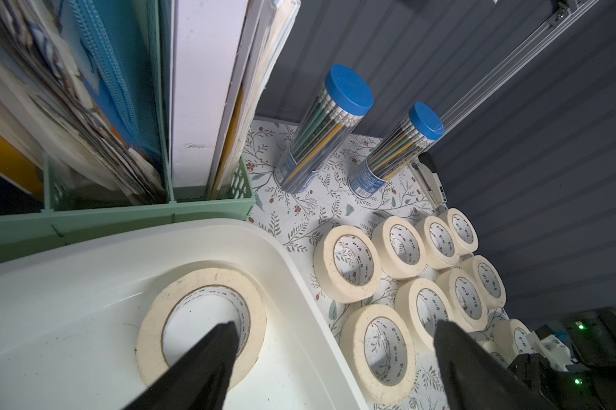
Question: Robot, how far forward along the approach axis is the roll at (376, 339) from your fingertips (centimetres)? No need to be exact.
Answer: 18 centimetres

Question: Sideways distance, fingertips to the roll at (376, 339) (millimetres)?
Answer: 69 millimetres right

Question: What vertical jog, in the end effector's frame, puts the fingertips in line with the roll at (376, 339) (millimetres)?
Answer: 263 millimetres down

